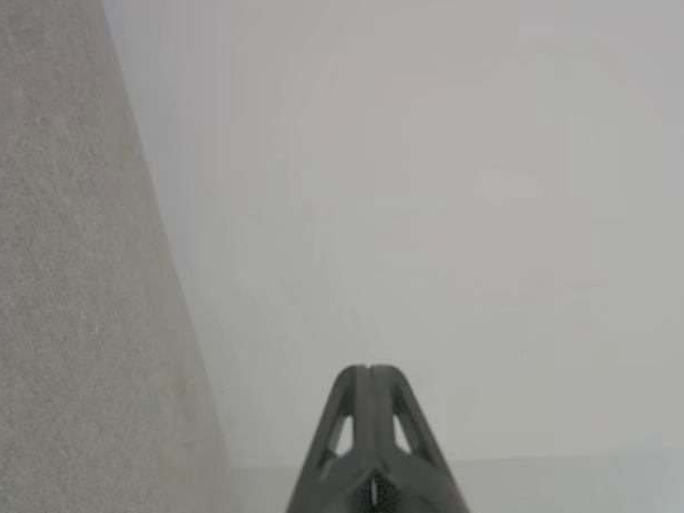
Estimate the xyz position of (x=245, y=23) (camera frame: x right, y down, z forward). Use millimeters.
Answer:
(-83, -204, 503)

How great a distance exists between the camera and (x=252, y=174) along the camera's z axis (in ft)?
1.882

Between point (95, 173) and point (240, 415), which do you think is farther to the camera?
point (240, 415)

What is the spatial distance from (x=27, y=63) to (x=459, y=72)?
35.6cm

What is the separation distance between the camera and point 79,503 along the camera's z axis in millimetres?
268

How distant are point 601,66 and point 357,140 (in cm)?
22.8

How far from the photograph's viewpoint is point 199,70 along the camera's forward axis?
1.728 ft

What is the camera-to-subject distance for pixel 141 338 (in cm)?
36.6

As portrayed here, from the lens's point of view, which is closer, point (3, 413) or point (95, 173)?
point (3, 413)

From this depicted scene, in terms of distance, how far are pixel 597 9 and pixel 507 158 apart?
0.144 m

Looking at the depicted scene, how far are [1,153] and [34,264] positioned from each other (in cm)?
4.8

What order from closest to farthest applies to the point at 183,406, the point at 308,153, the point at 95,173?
the point at 95,173 → the point at 183,406 → the point at 308,153

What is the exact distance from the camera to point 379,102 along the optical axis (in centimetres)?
52.4

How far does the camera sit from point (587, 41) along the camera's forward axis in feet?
1.571

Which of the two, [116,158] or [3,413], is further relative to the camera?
[116,158]

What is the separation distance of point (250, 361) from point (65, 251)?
47.4cm

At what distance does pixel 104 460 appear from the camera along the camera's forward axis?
11.66 inches

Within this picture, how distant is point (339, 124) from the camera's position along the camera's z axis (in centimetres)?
53.7

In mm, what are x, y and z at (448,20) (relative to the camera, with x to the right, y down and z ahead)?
(92, -203, 485)

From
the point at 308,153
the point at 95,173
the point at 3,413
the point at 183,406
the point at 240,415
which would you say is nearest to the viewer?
the point at 3,413

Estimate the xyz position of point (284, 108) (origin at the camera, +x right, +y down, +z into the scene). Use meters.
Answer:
(-0.054, -0.140, 0.536)

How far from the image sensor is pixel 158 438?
381 mm

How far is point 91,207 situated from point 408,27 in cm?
31.8
